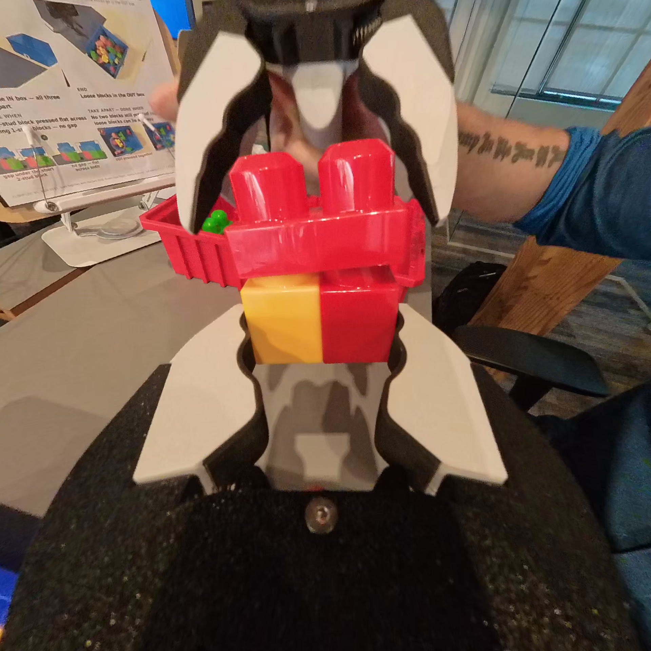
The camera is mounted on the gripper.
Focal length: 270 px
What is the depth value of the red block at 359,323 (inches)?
4.5 inches
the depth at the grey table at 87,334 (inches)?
14.7 inches
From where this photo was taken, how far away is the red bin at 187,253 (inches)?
17.1 inches
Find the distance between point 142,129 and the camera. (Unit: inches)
16.9 inches
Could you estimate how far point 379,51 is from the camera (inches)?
4.5 inches
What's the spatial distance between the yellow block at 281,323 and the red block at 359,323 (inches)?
1.3 inches
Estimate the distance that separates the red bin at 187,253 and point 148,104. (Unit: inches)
9.4 inches
